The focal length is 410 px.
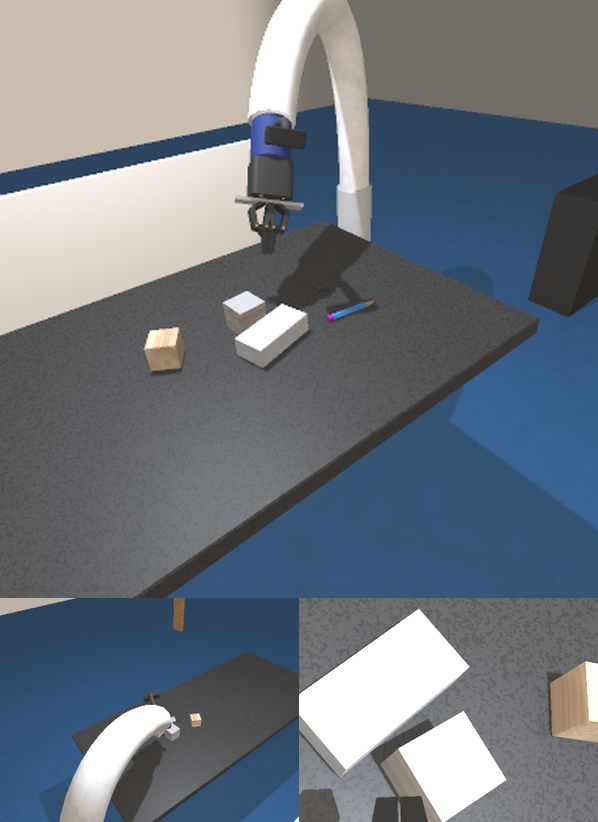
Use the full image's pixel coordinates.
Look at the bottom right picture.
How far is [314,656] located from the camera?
0.26m

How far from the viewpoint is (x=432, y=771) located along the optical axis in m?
0.22

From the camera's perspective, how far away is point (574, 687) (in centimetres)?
29.4

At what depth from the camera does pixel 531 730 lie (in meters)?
0.30

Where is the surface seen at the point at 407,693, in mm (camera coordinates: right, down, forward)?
(-25, -10, 244)

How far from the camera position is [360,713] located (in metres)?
0.23

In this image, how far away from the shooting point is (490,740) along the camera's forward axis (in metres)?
0.29

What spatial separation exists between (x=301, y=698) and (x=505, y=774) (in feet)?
0.48

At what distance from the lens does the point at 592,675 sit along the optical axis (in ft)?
0.94

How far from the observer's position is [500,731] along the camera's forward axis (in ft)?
0.97

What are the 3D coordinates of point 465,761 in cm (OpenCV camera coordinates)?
(0.9, 2.9, 22.8)

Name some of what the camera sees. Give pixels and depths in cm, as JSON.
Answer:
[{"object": "cube", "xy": [444, 768], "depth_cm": 22.3}, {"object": "block", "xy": [376, 692], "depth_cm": 23.7}]
